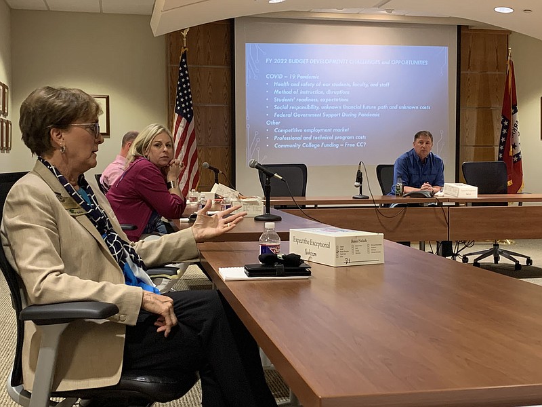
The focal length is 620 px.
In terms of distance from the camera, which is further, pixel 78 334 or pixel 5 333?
pixel 5 333

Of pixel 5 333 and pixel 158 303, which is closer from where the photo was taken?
pixel 158 303

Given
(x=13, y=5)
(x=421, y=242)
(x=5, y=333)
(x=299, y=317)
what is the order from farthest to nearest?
(x=13, y=5)
(x=421, y=242)
(x=5, y=333)
(x=299, y=317)

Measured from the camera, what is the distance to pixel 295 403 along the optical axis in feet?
8.02

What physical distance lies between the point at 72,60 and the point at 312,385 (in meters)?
7.27

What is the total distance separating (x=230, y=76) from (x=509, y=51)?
362cm

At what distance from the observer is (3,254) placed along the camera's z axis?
153cm

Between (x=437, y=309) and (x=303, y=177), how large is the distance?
4707 millimetres

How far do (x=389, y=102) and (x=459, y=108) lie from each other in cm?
92

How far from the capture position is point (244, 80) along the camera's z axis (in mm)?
7559

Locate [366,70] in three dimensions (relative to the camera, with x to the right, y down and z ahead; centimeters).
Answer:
(123, -169, 788)

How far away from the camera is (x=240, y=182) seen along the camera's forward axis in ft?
25.0

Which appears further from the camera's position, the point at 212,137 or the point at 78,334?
the point at 212,137

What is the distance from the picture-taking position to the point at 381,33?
7.90m

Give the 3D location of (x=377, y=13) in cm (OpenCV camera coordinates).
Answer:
(134, -239, 777)

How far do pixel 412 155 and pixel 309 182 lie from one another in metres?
1.87

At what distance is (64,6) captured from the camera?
7.14m

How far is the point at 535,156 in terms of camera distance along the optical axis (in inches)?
339

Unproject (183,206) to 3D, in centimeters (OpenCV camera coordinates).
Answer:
(-52, 2, 366)

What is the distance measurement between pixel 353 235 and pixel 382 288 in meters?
0.36

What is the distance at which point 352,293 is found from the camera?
4.86ft

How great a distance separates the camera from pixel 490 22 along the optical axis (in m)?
6.52

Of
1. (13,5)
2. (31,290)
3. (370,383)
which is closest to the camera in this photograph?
(370,383)
